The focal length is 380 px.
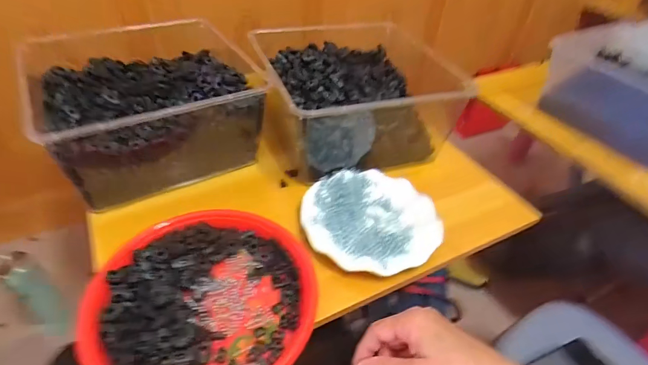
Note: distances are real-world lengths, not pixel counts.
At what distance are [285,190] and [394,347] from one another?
0.975 ft

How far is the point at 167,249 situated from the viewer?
17.69 inches

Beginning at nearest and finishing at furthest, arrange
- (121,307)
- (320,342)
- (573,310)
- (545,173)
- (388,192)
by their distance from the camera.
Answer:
(121,307)
(320,342)
(388,192)
(573,310)
(545,173)

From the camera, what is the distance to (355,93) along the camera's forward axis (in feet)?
2.018

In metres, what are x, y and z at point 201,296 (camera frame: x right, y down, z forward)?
(-0.137, 0.127, 0.423)

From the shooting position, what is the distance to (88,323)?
0.378 metres

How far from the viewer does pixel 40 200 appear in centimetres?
110.0

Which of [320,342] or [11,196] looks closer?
[320,342]

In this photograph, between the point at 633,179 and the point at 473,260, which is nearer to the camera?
the point at 633,179

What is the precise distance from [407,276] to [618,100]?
1.835ft

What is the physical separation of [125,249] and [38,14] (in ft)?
2.172

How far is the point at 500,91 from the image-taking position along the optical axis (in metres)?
0.921

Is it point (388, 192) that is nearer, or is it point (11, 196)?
point (388, 192)

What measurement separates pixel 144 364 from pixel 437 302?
2.437 ft

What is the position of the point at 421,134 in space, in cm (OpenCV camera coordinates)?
(16.6, -8.2, 64.5)

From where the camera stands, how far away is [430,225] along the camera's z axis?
0.516m

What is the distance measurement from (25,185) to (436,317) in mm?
1193

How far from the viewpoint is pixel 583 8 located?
134.2 centimetres

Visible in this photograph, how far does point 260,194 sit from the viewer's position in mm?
589

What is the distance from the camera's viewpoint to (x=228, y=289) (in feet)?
1.429

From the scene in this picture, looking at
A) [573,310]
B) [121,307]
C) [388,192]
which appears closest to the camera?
[121,307]

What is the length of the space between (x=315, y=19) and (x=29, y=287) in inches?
38.03

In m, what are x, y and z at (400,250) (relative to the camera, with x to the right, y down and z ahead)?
(0.098, 0.087, 0.486)
